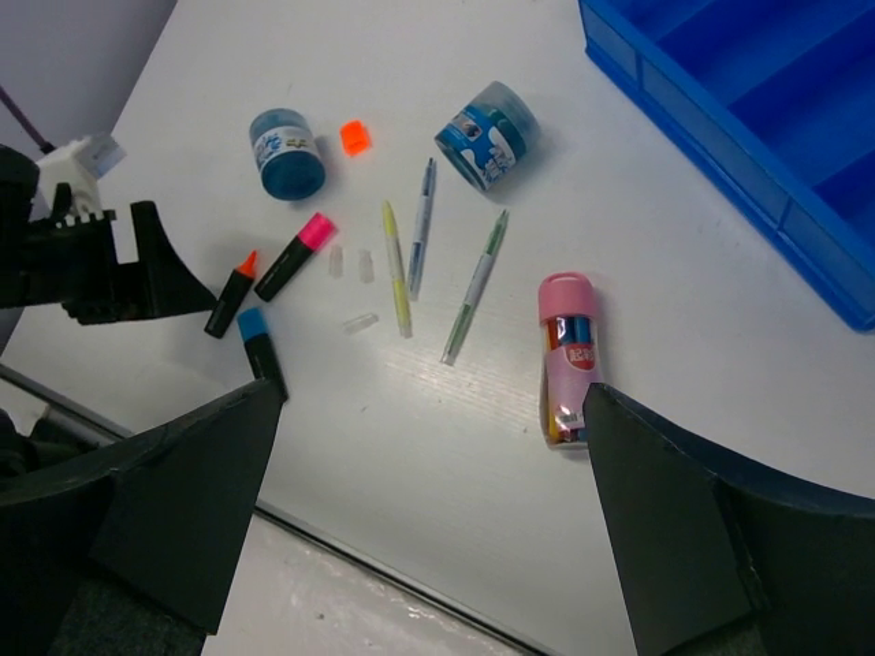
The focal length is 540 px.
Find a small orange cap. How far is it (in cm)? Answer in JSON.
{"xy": [353, 133], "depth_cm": 56.3}
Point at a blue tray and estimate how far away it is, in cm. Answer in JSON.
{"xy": [758, 85], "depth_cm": 36.3}
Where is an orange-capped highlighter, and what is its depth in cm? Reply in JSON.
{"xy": [238, 286], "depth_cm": 55.7}
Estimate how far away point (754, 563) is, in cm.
6.5
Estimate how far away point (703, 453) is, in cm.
9.2
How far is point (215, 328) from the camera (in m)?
0.56
